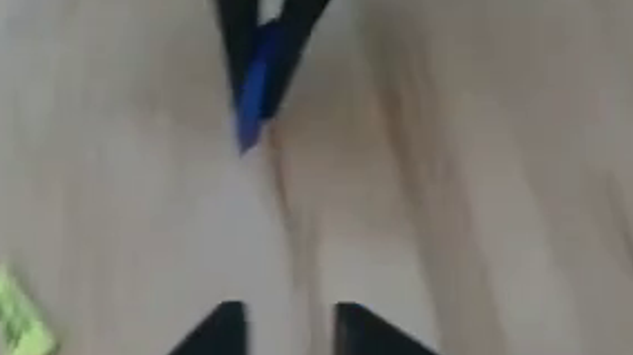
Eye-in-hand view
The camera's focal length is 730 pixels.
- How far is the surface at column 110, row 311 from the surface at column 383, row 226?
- Estimated: 11.2 cm.
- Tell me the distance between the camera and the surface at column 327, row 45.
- Its depth is about 32.3 cm.
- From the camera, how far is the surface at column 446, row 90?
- The depth is 30.5 cm.
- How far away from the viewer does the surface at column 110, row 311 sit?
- Roughly 27.9 cm.
